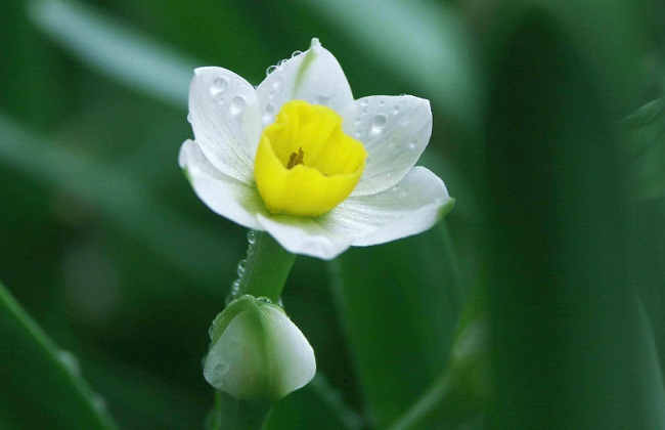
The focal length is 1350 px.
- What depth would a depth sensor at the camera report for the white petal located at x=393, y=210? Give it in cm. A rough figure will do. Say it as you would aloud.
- eighteen centimetres
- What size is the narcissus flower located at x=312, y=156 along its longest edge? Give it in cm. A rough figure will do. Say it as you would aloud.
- four centimetres
